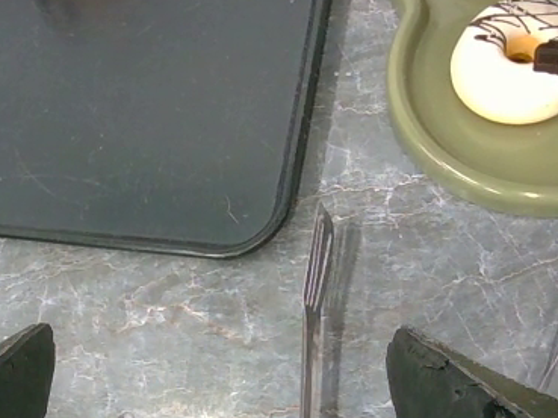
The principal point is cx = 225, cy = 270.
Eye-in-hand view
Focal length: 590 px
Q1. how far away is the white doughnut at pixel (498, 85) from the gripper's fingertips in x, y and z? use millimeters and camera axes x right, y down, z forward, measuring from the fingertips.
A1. [141, -111, 150]

